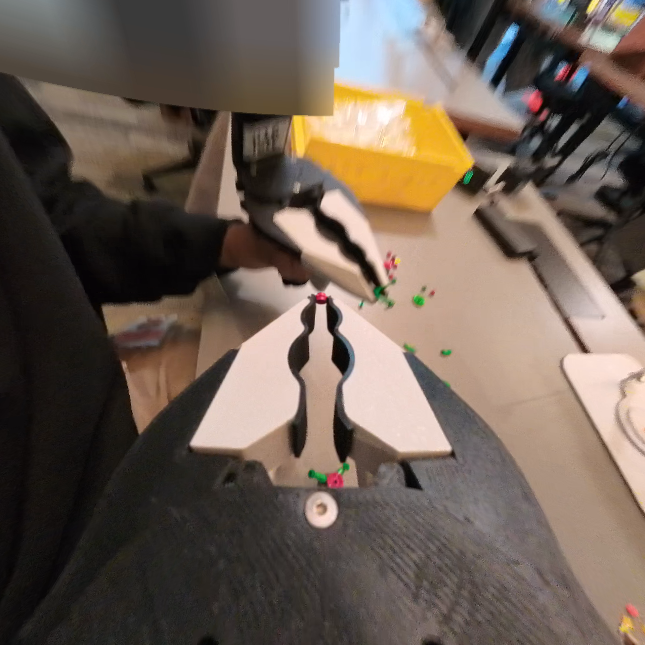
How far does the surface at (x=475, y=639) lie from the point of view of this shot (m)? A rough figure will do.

approx. 0.04 metres

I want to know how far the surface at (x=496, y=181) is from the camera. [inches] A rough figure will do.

approx. 26 inches

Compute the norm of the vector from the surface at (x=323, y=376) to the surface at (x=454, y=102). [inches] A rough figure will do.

approx. 32 inches

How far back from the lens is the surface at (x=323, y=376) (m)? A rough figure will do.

approx. 0.32 metres

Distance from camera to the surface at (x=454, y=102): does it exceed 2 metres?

no

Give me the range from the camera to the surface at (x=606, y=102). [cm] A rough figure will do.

approx. 156 centimetres

